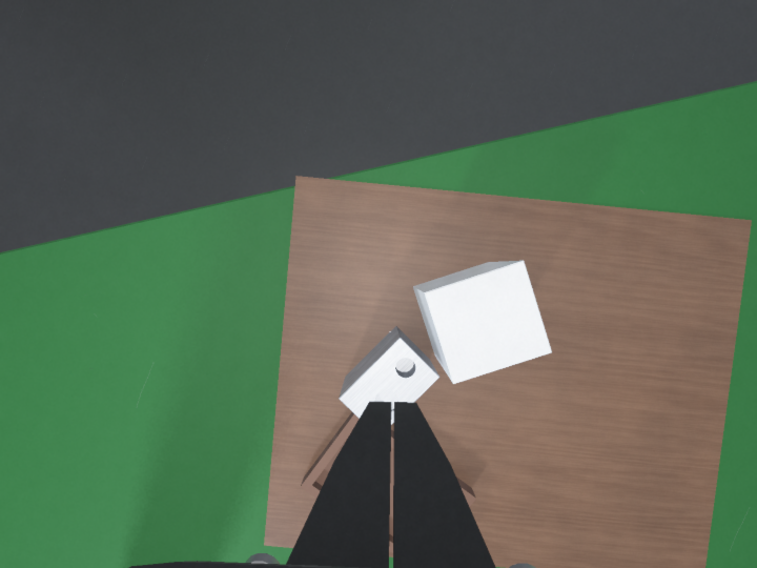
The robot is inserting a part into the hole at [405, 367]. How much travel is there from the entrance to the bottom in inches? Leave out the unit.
0.6
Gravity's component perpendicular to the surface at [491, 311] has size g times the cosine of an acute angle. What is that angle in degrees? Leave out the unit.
0
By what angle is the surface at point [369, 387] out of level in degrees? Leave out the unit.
0
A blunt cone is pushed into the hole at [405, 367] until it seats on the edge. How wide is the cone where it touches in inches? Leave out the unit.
0.6
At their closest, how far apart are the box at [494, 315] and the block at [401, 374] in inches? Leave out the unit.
0.2
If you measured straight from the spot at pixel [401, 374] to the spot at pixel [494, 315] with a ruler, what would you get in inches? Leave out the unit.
3.2
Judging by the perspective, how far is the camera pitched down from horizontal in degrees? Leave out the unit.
88
